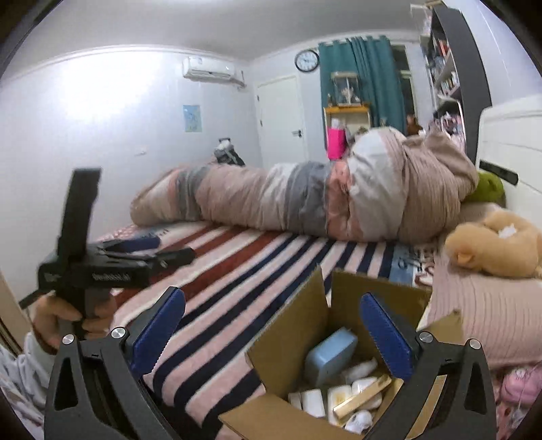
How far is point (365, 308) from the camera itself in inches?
4.22

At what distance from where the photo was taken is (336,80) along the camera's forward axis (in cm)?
221.2

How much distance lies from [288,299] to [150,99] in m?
2.75

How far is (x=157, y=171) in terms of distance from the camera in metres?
2.24

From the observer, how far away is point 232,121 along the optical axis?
9.921ft

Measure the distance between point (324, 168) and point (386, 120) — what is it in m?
2.34

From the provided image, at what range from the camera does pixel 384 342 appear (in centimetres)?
8.1

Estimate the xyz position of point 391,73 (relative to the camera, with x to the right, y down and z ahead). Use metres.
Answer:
(1.620, -2.097, 1.826)

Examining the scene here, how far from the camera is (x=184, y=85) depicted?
220.0 centimetres

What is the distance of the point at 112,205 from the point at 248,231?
197.8cm

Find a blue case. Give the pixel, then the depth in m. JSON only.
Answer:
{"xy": [330, 352], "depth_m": 0.234}

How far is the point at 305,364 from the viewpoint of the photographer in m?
0.24

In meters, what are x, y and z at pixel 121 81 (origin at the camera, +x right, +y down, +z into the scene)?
(-1.758, -1.766, 1.496)

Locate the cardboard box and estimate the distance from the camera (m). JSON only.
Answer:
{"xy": [305, 325], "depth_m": 0.234}

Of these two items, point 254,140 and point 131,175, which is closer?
point 131,175

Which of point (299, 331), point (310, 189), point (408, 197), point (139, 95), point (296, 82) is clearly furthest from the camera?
point (296, 82)

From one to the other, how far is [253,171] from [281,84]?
3028 millimetres

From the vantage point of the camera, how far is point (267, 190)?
747 mm

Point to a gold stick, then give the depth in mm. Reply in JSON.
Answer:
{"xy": [362, 399], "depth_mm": 191}

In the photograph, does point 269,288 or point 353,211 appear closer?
point 269,288
